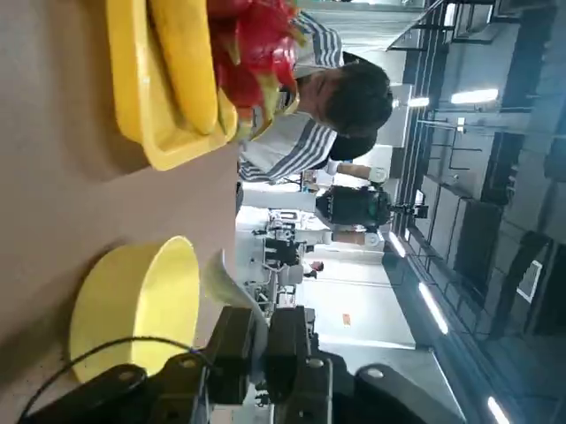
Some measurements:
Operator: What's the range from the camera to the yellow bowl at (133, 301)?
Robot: About 0.189 m
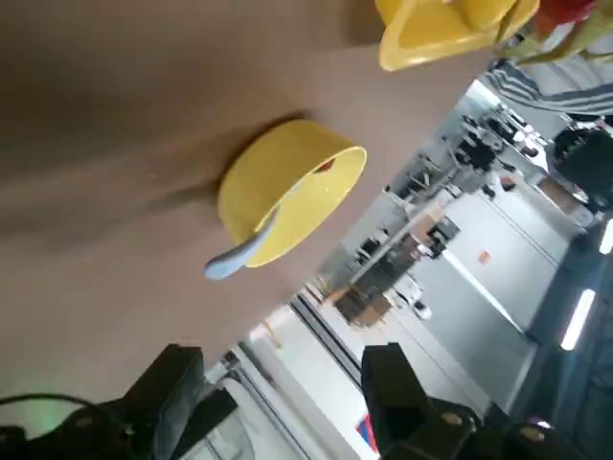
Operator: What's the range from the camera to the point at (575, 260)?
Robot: About 6.215 m
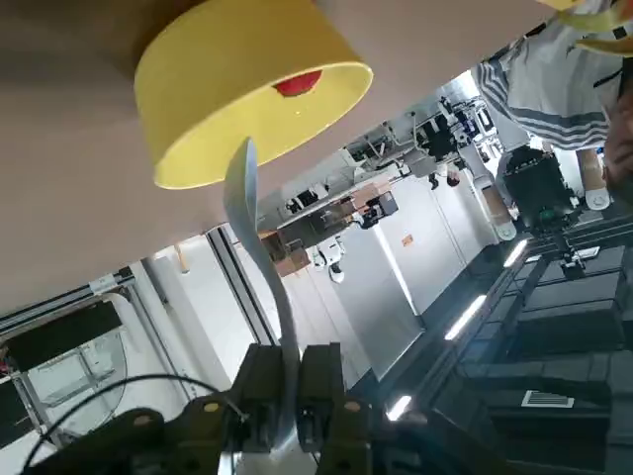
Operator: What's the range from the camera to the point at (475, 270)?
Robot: About 7.274 m
